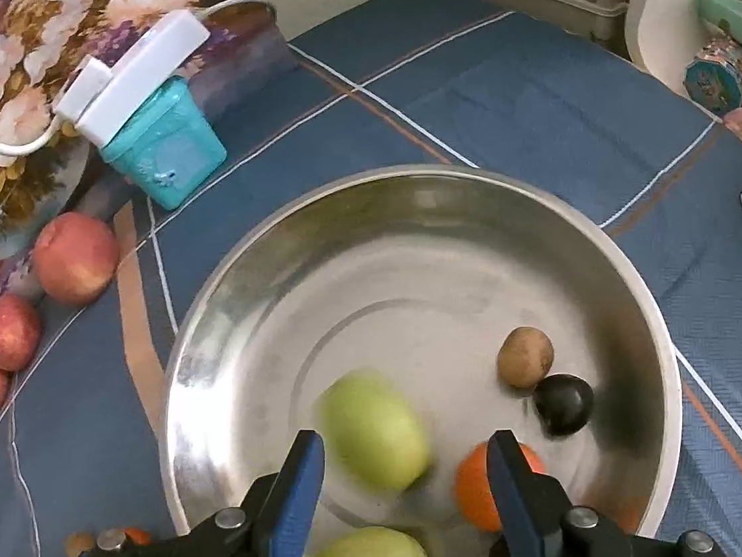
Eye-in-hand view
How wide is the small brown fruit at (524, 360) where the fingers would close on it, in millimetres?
22
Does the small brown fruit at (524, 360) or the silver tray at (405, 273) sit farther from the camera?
silver tray
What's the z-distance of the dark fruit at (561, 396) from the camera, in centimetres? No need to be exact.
15
